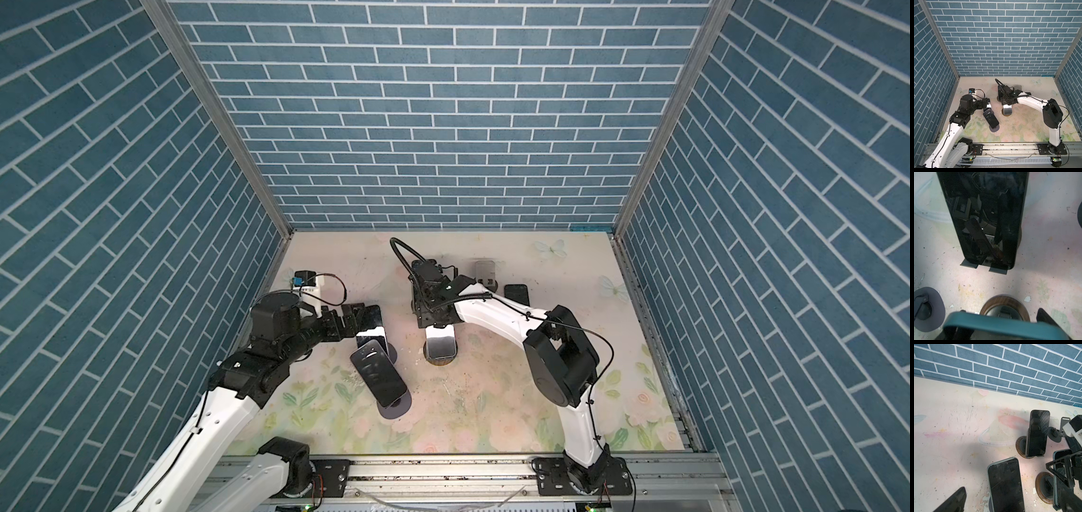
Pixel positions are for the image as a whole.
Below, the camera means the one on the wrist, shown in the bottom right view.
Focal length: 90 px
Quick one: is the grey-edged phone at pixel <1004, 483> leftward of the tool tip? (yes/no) Yes.
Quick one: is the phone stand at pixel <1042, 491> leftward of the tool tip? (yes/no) No.
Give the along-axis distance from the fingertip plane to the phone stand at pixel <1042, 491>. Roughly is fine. About 14 cm.
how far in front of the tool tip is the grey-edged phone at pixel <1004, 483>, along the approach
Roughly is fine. About 7 cm.
